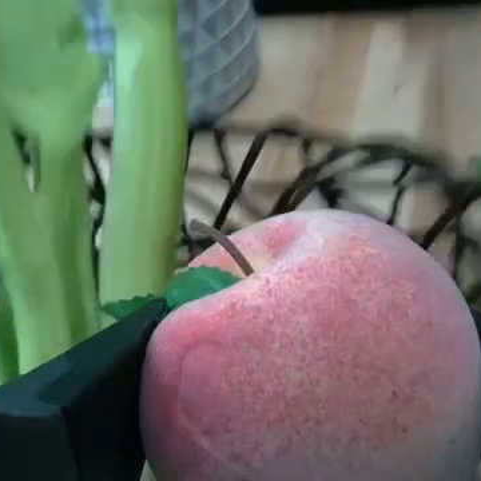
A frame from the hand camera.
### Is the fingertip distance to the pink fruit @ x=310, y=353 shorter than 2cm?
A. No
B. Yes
A. No

